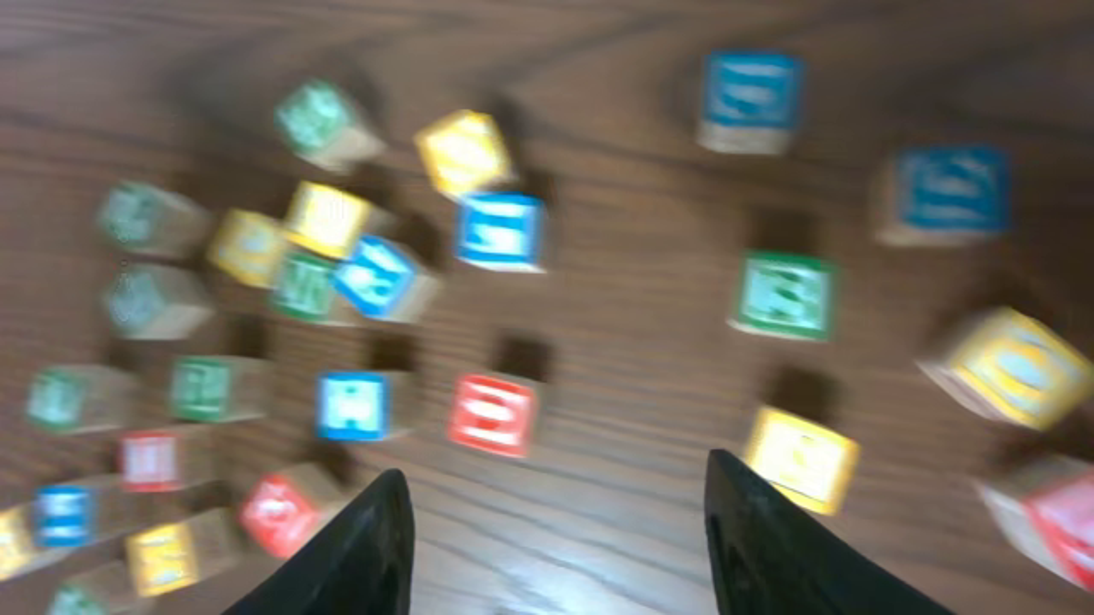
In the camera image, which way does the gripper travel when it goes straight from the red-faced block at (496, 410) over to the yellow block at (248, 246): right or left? left
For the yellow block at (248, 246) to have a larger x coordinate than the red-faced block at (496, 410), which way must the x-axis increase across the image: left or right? left
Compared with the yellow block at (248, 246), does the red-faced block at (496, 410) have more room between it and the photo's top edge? yes
